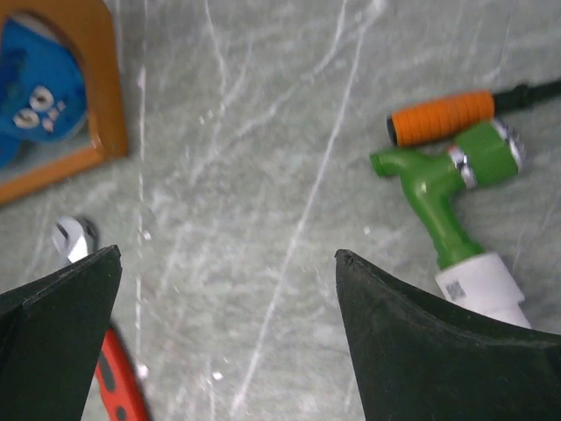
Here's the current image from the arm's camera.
The along-axis distance from the fingertips to the orange grip located at [440, 117] works out to 5.0 in.
The green tap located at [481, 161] lies ahead of the gripper tips, along the gripper axis, by 3.5 in.
Centering the tool tip on the green tap calls for a sideways translation of 6.0 in to the right.
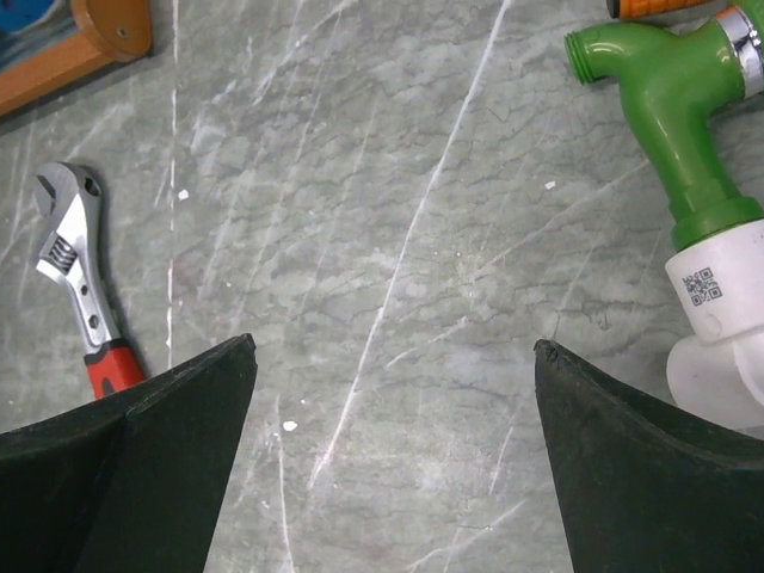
The along-axis distance from the fingertips to the red handle works out to 2.8 in.
The adjustable wrench lies ahead of the gripper tips, along the gripper axis, by 6.2 in.
Centering the tool tip on the adjustable wrench calls for a sideways translation of 7.9 in to the left.
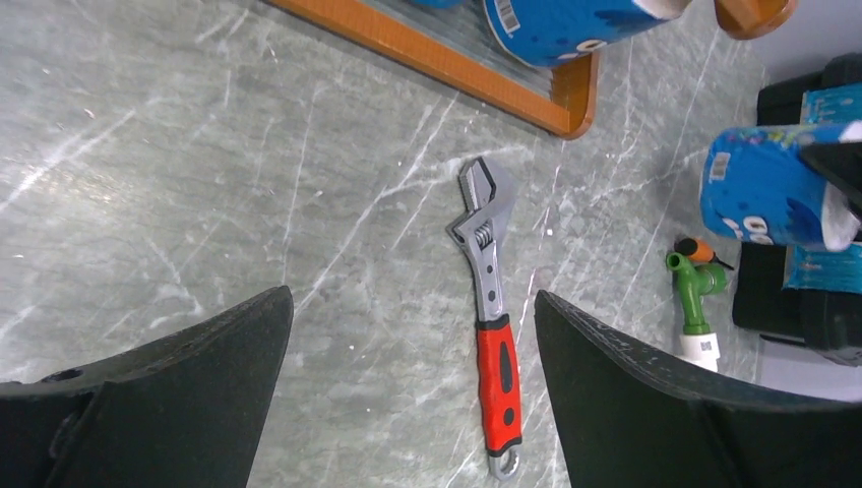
The along-axis distance from the fingertips to the adjustable wrench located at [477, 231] works out to 5.3 in.
The red handle lies ahead of the gripper tips, along the gripper axis, by 2.5 in.
Centering the tool tip on the red handle calls for a sideways translation of 2.3 in to the right.
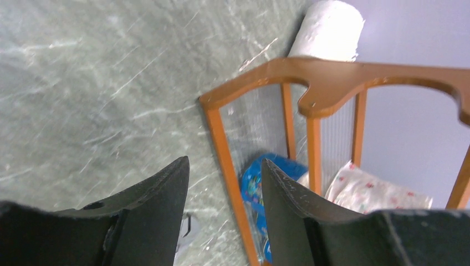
The along-axis distance from the fingertips to the plain white roll works out to 10.9 in.
Centering the tool tip on the plain white roll calls for a sideways translation of 6.0 in to the right.
